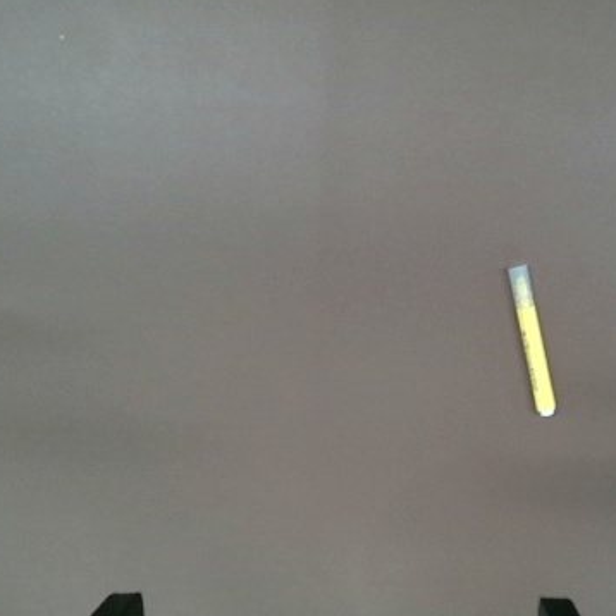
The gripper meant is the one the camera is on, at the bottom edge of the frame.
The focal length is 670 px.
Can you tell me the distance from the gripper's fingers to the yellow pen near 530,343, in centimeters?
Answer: Estimated at 43.4 cm.
